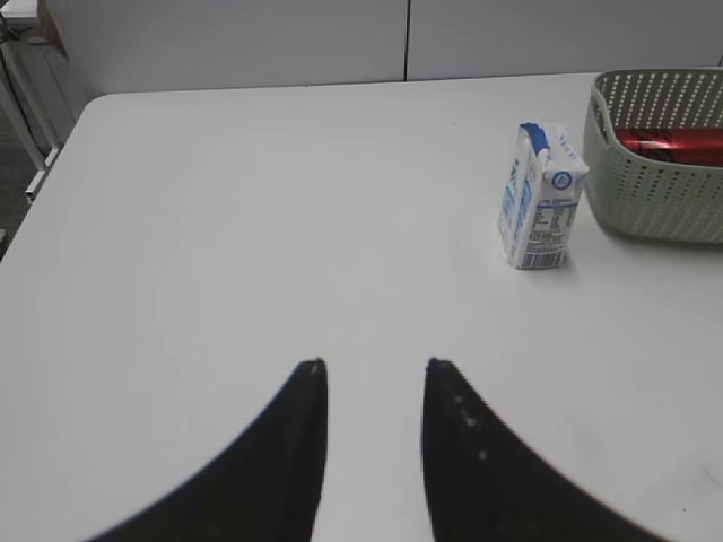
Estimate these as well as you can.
Input: How long would a straight line from the basket near (656, 192) to the spot at (715, 87) be (centimeters)?
Output: 18.3cm
Input: At what distance from the camera does the spot at (592, 178) appear (centimeters)?
Output: 49.6cm
Input: the depth at the basket near (656, 192) (centimeters)?
Output: 43.7cm
Input: Report the depth difference of the spot at (715, 87) with respect to the spot at (398, 367). I need it in centimeters.
Output: 14.0cm
Input: Say how far the spot at (50, 93) is from the spot at (8, 34). I need it in centimeters.
Output: 9.7cm
Input: From this vantage point, how far off is the spot at (593, 448) (centimeters)?
Output: 35.6cm
